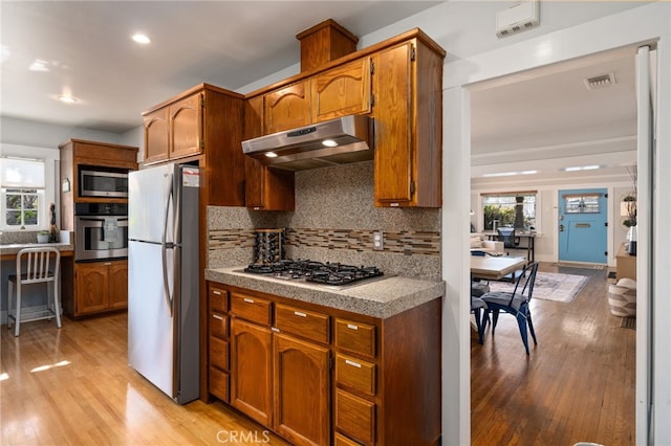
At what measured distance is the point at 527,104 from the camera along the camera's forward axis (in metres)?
4.00

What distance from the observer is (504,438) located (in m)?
2.21

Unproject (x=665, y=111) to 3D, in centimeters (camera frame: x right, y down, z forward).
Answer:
(139, -47, 154)

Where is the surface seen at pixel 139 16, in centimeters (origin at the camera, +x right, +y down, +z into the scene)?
(-123, -130, 229)

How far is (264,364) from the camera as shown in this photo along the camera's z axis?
7.24 feet

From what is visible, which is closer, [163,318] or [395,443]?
[395,443]

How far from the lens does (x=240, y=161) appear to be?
2826mm

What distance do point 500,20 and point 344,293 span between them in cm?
163

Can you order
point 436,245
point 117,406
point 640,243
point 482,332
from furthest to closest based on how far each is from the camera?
point 482,332
point 117,406
point 436,245
point 640,243

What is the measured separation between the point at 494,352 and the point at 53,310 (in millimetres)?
5440

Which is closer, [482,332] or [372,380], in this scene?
[372,380]

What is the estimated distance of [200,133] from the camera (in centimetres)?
263

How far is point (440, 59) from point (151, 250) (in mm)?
2414

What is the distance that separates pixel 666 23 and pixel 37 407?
418 cm

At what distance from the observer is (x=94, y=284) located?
185 inches

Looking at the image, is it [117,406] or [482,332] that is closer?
[117,406]

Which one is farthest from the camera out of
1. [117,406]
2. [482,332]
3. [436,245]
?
[482,332]

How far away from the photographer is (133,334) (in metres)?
3.09

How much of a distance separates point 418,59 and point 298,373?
5.93ft

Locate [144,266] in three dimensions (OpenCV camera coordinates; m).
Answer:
(-1.51, 0.34, 2.88)

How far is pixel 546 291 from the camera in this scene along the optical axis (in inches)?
247

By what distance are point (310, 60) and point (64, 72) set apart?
91.9 inches

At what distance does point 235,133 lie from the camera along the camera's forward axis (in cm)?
279
